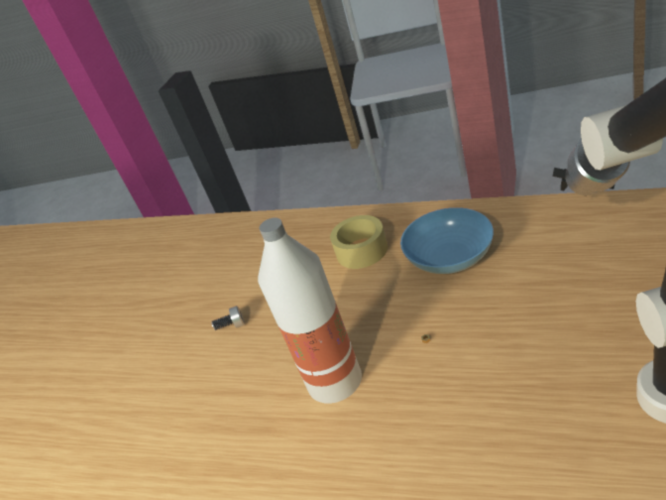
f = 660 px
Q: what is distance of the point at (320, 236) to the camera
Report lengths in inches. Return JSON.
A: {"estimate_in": 52.7}
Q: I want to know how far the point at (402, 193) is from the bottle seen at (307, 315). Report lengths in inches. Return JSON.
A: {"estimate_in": 82.5}
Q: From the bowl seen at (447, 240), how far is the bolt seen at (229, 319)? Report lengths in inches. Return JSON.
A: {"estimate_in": 16.6}
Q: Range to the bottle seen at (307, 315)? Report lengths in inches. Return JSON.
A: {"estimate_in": 35.0}
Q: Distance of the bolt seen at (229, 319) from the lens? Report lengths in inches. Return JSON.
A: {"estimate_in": 46.4}
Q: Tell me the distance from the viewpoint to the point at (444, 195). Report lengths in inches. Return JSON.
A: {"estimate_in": 111.5}
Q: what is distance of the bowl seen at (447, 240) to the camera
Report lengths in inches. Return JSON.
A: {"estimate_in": 47.8}
